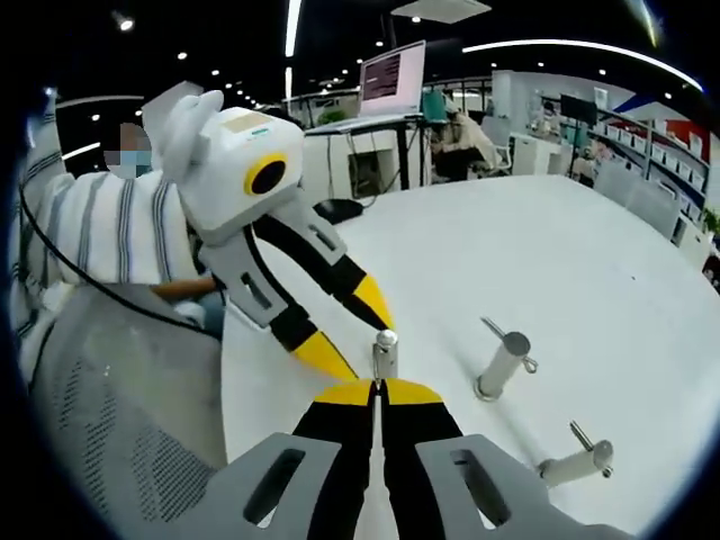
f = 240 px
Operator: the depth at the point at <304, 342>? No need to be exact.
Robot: 5 in
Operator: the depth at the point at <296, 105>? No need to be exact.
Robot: 157 in
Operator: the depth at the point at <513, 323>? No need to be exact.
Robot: 8 in
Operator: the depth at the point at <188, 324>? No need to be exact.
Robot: 8 in
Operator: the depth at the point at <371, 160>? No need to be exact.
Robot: 83 in
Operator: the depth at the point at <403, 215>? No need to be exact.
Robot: 17 in
